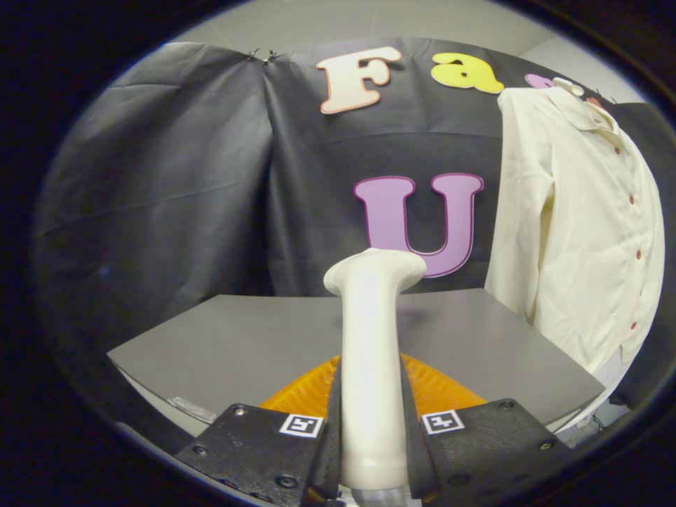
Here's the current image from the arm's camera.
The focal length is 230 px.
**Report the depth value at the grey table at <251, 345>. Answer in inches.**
The grey table at <251, 345> sits about 9.3 inches away.

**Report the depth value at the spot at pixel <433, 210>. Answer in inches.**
The spot at pixel <433, 210> sits about 20.1 inches away.

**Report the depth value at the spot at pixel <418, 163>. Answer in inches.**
The spot at pixel <418, 163> sits about 19.5 inches away.

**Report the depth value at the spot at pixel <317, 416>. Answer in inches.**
The spot at pixel <317, 416> sits about 2.9 inches away.

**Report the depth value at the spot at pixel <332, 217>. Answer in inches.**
The spot at pixel <332, 217> sits about 23.6 inches away.

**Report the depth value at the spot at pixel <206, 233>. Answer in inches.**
The spot at pixel <206, 233> sits about 17.3 inches away.

